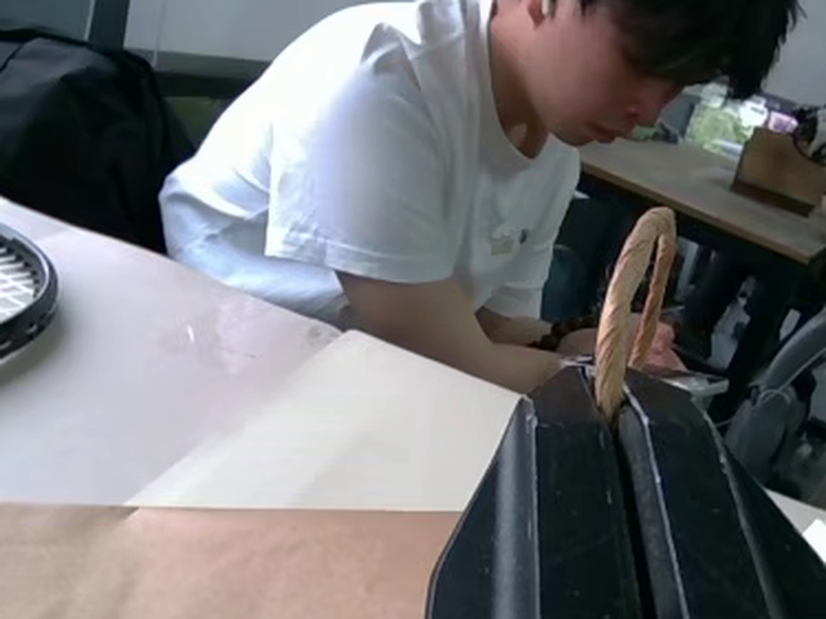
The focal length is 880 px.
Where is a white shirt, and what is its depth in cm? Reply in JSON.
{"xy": [362, 161], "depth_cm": 72.8}
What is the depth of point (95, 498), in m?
0.387
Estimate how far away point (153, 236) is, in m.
0.890
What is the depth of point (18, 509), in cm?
35.5
